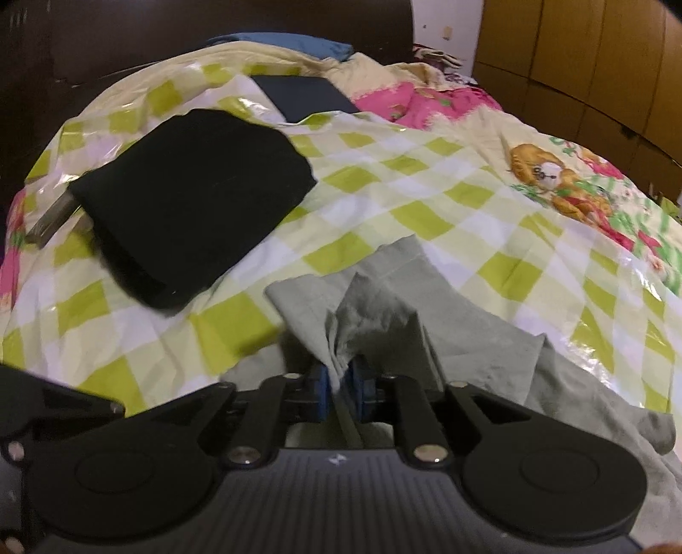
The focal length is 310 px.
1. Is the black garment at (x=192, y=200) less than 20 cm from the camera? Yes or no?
No.
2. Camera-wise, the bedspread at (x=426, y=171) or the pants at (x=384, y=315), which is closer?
The pants.
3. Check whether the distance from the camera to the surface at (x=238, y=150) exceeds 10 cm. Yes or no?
Yes.
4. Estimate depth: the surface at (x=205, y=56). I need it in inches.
~18.0 in.
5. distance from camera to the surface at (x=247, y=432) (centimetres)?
~6.3 cm.
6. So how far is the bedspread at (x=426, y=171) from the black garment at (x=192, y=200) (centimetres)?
~33.3 cm.
